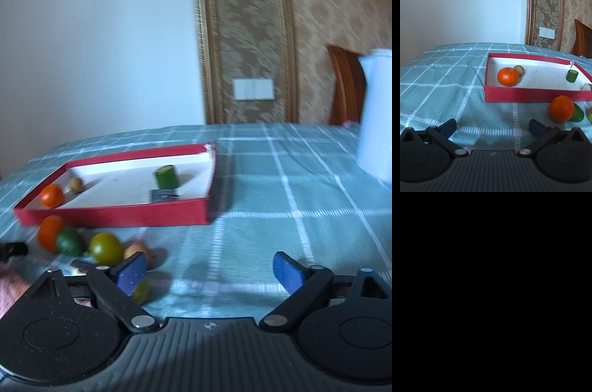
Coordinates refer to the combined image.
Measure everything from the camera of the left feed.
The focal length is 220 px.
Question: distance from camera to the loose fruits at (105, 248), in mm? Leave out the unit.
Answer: 193

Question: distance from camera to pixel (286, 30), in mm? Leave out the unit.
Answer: 715

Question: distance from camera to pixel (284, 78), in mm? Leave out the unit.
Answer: 822

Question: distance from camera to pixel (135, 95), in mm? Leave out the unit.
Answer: 889

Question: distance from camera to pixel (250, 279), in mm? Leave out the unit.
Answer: 177

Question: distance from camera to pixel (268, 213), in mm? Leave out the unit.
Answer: 255

